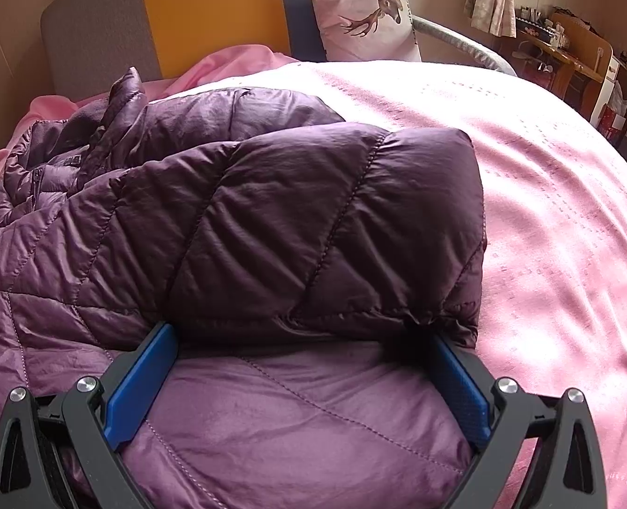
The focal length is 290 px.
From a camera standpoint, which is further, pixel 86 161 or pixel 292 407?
pixel 86 161

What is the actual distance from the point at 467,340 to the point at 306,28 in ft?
2.837

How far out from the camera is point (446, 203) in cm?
8.7

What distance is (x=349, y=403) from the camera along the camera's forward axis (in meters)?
0.086

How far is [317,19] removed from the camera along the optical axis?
0.603m

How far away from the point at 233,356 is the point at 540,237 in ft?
0.593

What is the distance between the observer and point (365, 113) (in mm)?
193

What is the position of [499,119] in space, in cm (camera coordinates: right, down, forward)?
(16.6, -11.7, 19.6)

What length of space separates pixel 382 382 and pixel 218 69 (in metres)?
0.756

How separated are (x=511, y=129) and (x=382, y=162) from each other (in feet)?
0.626

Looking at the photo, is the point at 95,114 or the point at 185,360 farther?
the point at 95,114

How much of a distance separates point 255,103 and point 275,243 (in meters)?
0.096

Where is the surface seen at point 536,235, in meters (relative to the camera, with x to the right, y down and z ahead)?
(0.139, -0.011, 0.139)

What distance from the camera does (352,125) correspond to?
0.105 meters

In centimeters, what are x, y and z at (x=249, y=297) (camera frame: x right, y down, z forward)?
(-2.1, 1.4, 9.1)

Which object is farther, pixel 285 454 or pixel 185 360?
pixel 185 360

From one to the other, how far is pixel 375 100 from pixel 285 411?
216mm

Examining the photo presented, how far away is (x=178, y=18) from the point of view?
0.527m

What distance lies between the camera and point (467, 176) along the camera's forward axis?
0.093m

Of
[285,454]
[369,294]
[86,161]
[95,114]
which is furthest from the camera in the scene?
[95,114]

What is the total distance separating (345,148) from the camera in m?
0.098

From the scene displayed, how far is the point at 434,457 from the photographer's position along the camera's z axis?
0.065m

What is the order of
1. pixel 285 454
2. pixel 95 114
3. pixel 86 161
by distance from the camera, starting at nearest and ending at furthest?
pixel 285 454 < pixel 86 161 < pixel 95 114
